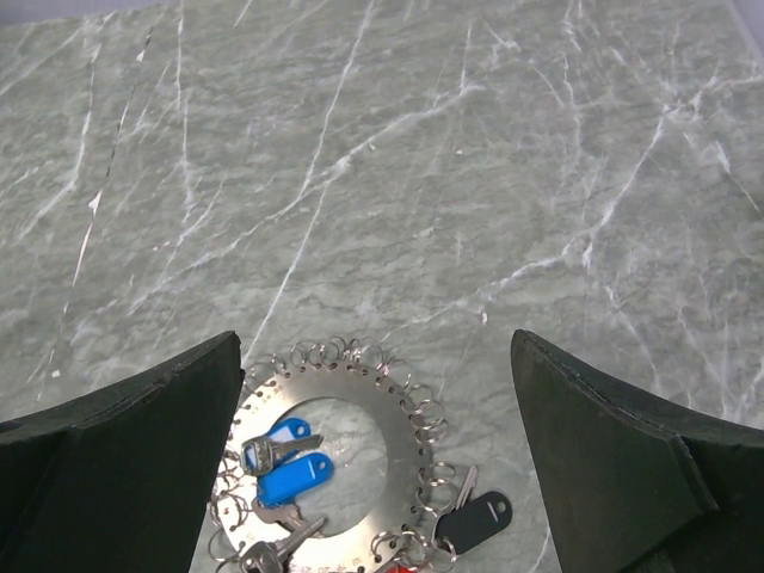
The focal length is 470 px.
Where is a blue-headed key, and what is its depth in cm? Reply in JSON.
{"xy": [295, 481], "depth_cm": 29.5}
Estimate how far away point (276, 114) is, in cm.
45.1
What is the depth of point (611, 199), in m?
0.366
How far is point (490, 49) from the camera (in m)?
0.455
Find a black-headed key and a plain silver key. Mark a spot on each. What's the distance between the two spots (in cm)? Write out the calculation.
Black-headed key: at (476, 519), depth ≈ 27.5 cm
Plain silver key: at (281, 451), depth ≈ 31.0 cm
Offset across the image ≈ 12.7 cm
Depth offset = 31.0 - 27.5 = 3.5 cm
Total distance = √(offset across the image² + depth offset²) = √(12.7² + 3.5²) = 13.2 cm
